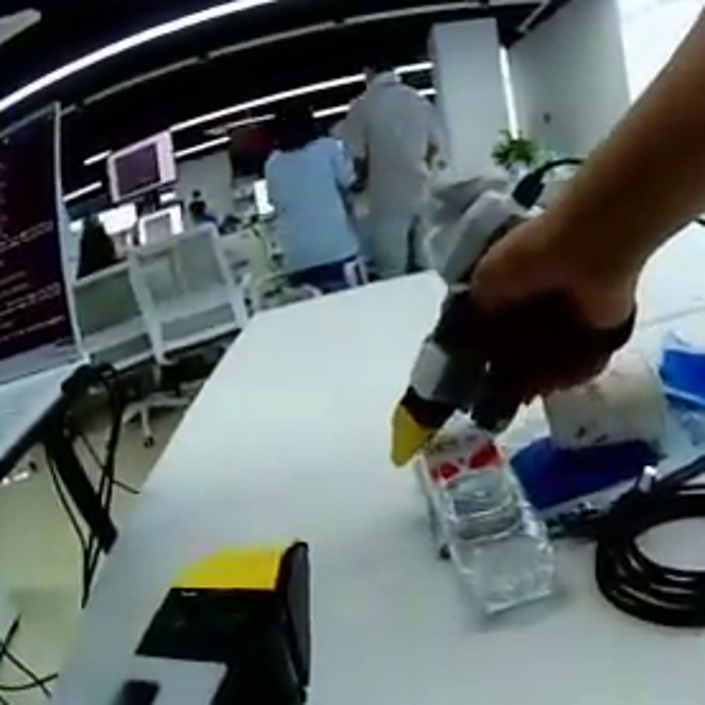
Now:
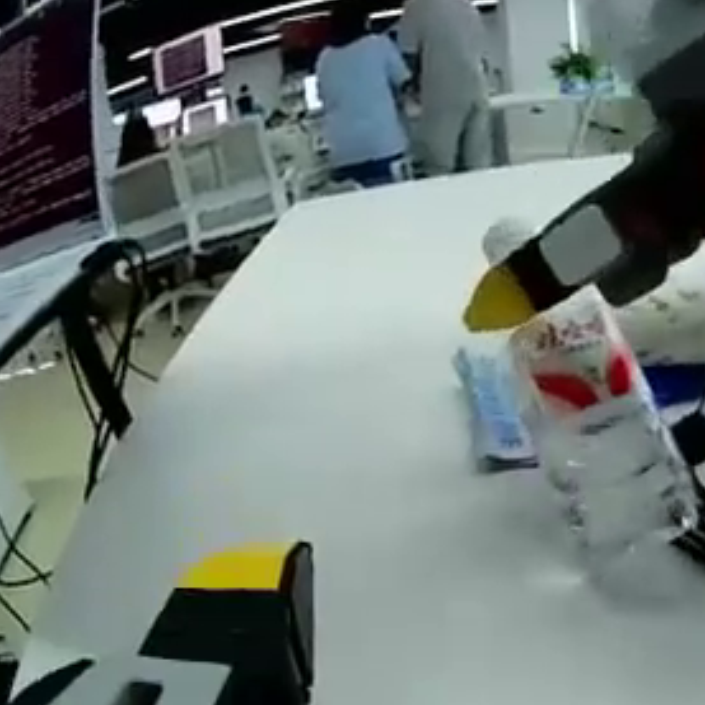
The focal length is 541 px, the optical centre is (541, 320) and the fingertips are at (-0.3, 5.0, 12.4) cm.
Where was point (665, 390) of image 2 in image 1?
[603, 471]
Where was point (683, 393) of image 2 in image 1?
[620, 472]
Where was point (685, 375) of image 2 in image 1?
[621, 454]
